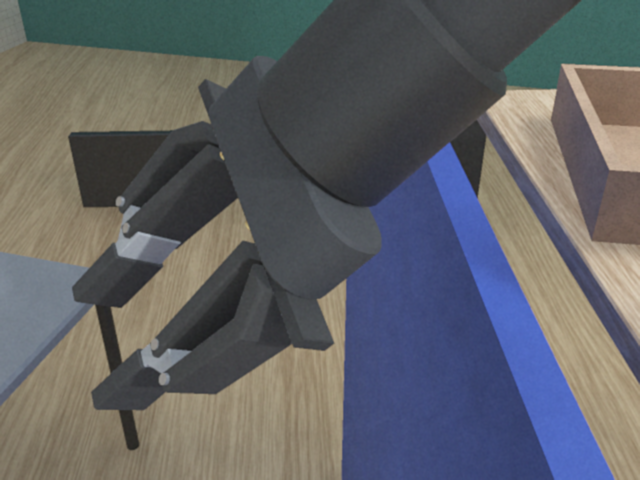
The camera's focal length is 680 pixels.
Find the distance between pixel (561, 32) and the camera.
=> 328.5 cm.
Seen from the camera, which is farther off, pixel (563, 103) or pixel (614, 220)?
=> Pixel (563, 103).
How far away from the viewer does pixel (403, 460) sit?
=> 55.9 cm.
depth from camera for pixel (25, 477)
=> 144.0 cm.
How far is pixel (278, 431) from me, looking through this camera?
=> 154.6 cm.
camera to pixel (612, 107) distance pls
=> 85.7 cm.
